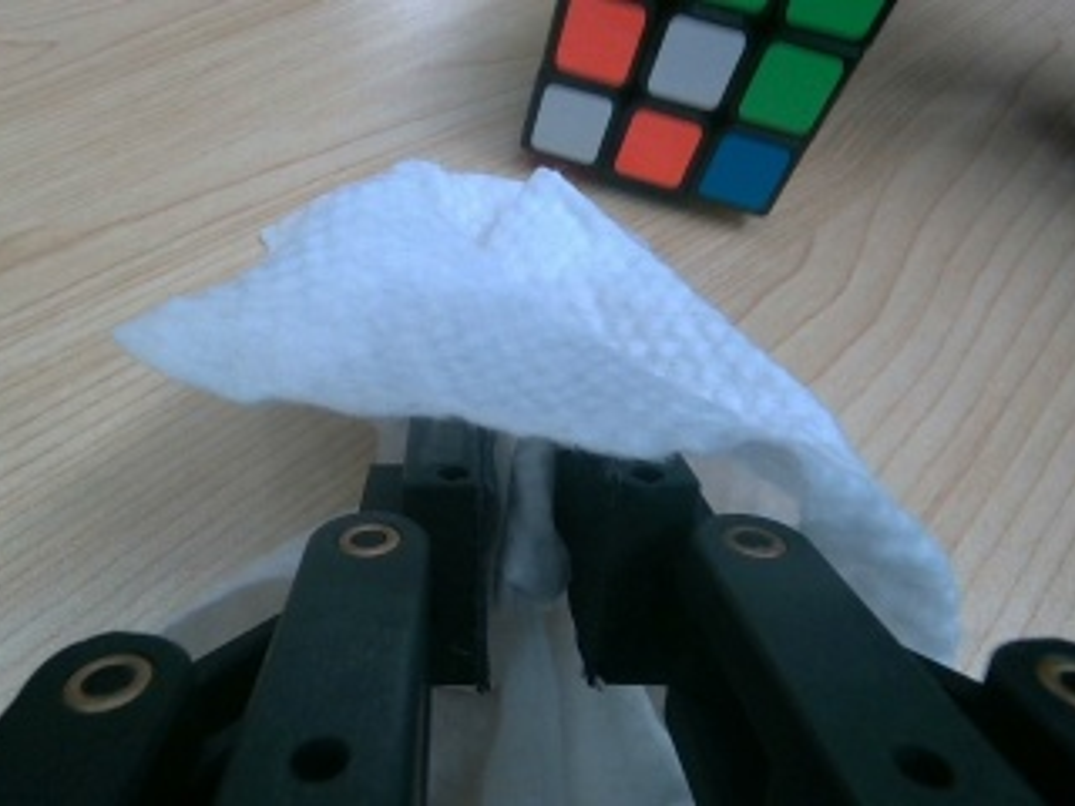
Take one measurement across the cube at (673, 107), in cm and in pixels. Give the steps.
Real size ≈ 5.6 cm
Endpoints: (532, 107), (828, 107)
Size in the image = 828 − 532 = 296 px
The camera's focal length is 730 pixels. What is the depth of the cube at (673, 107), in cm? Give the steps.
Distance from the camera = focal length × real size ÷ size in the image = 730 × 5.6 ÷ 296 = 13.8 cm
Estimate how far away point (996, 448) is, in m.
0.137
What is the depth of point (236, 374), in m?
0.082
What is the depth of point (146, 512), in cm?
11.1
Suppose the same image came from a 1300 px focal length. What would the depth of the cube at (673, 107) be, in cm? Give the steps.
Distance from the camera = focal length × real size ÷ size in the image = 1300 × 5.6 ÷ 296 = 24.6 cm
